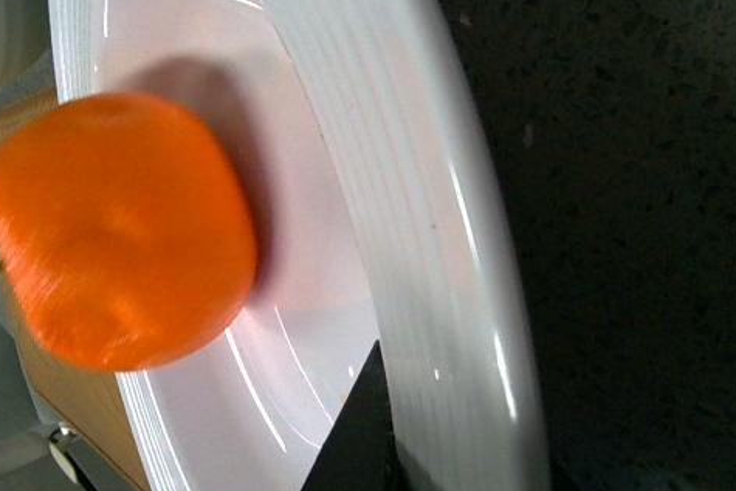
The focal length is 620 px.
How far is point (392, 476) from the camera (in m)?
0.074
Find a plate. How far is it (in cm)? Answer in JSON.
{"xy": [381, 135], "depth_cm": 6.3}
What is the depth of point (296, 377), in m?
0.167
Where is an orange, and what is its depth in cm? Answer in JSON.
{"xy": [115, 230], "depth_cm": 13.0}
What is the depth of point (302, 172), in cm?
13.7
